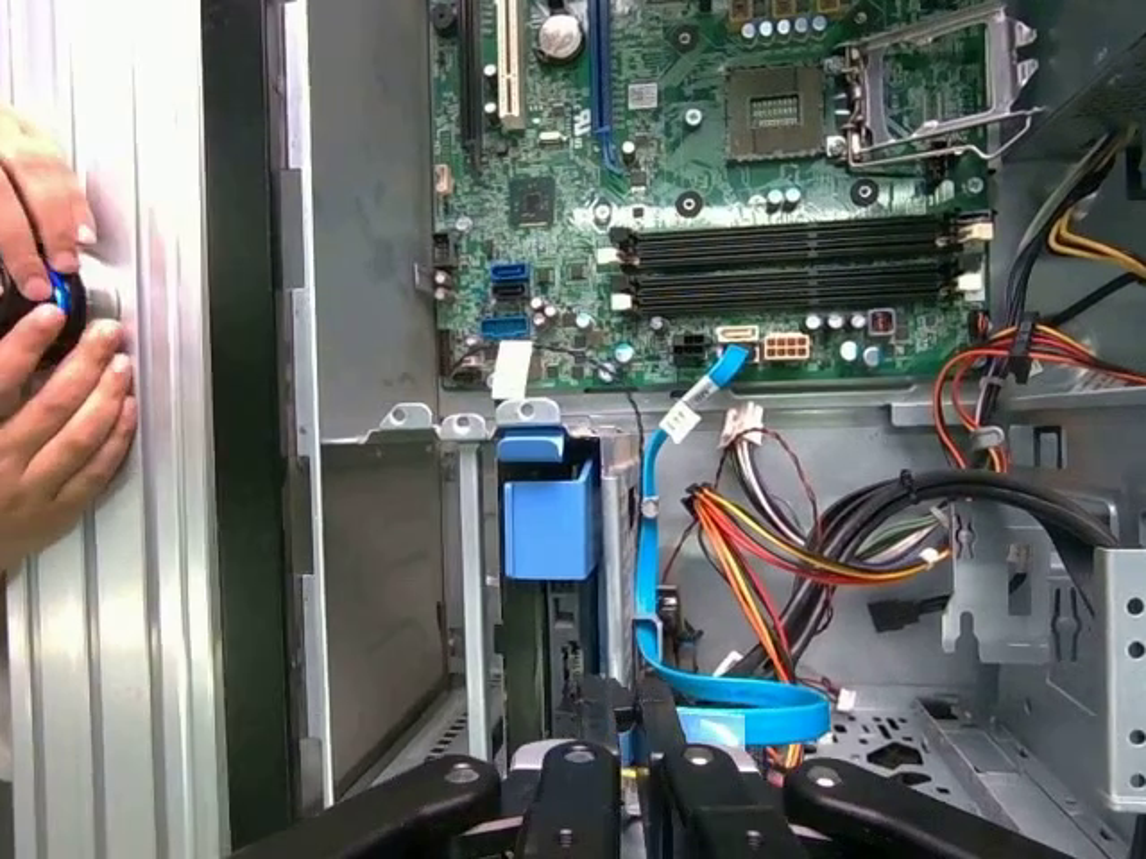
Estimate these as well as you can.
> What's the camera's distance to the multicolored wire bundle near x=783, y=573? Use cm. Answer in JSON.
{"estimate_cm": 29.8}
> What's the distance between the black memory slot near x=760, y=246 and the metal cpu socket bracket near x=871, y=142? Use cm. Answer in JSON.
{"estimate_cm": 6.3}
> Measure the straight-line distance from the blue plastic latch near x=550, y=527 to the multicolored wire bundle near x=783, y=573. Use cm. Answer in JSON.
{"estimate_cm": 14.8}
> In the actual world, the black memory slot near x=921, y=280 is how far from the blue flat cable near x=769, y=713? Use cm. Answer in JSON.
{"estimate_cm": 21.5}
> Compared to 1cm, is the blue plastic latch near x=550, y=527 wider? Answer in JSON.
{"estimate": true}
